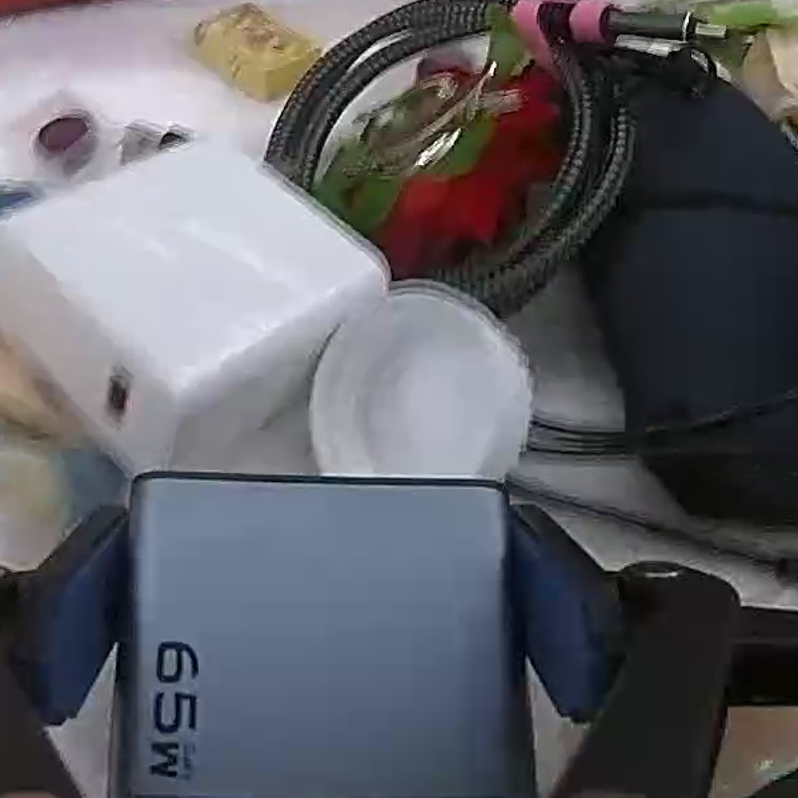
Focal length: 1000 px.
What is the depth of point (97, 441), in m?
0.16
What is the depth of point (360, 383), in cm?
16.9
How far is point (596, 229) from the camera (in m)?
0.20
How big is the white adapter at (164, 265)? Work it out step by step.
Real span ≈ 5.5 cm
Endpoints: (88, 181), (288, 403)
Span in the image = √((288 − 88)² + (403 − 181)²) = 299 px
